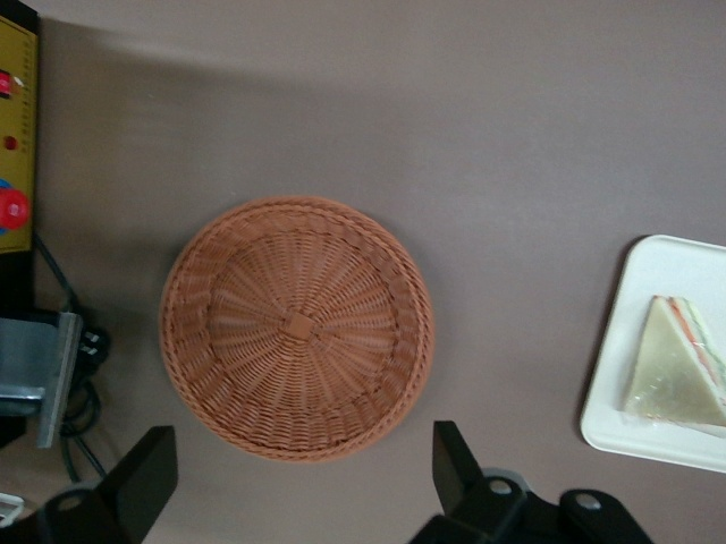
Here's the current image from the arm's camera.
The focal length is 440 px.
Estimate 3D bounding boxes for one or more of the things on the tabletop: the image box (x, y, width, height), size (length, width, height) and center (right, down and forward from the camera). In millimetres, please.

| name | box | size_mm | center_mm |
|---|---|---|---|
| brown wicker basket | [160, 197, 273, 264] | [283, 281, 58] | [-68, 63, 493] |

